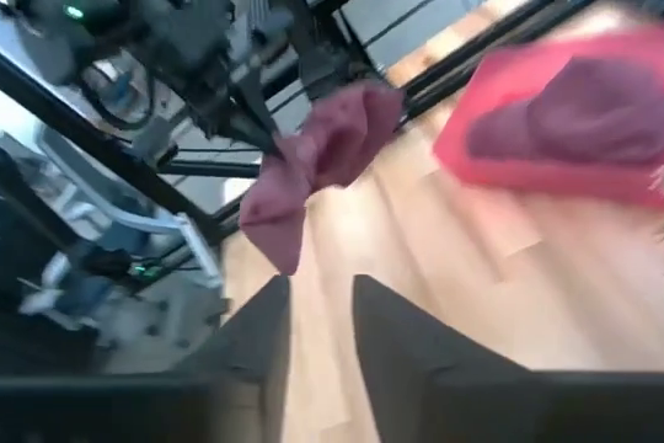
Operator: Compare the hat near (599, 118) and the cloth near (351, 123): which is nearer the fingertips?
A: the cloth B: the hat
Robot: A
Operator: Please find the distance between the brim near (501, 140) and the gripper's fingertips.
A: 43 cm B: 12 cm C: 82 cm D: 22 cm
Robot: A
